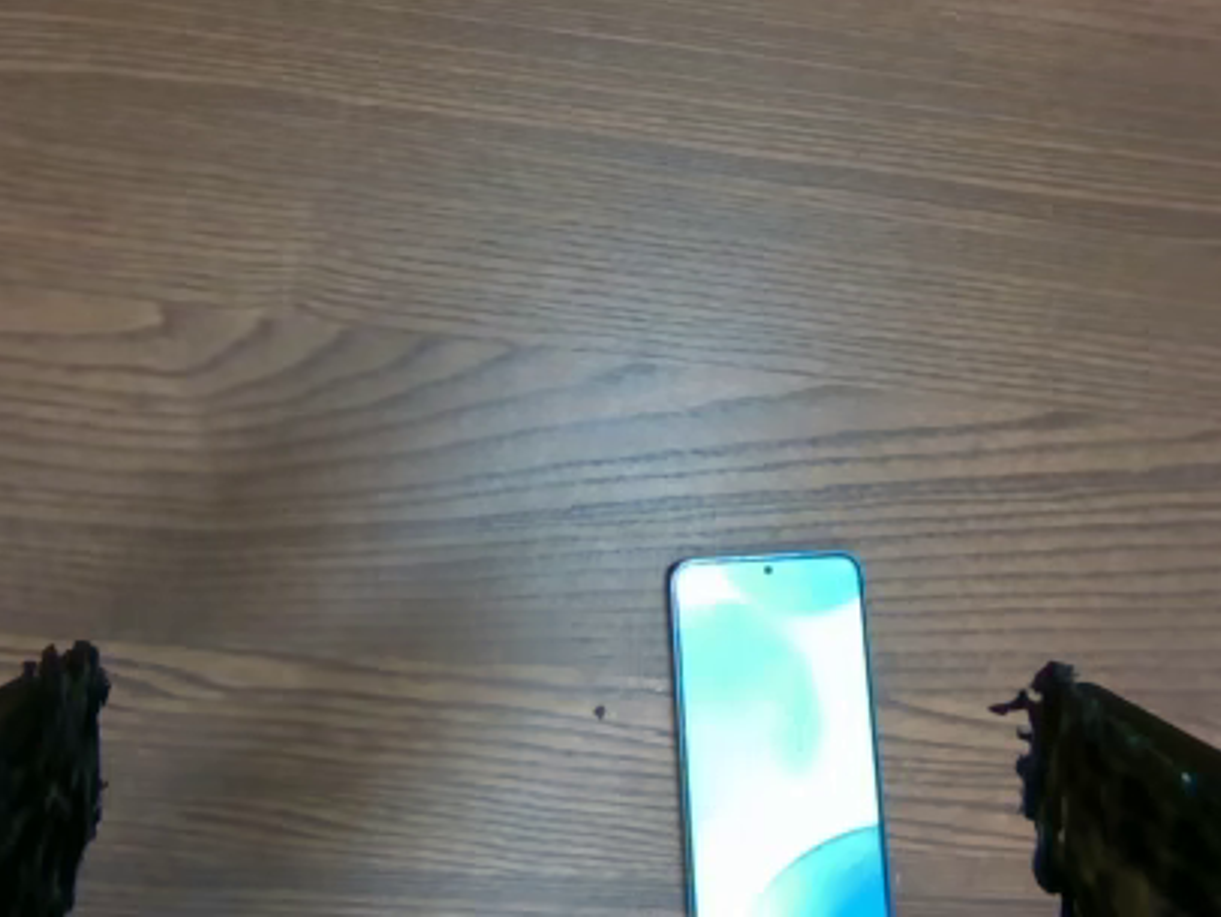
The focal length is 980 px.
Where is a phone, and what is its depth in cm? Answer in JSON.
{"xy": [768, 611], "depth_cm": 36.9}
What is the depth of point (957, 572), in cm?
39.1
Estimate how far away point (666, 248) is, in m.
0.395
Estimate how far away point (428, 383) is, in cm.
37.2
